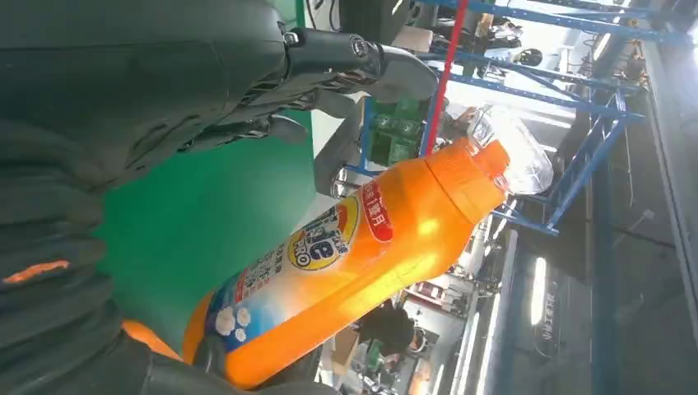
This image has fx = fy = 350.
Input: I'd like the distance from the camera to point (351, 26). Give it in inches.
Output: 27.9
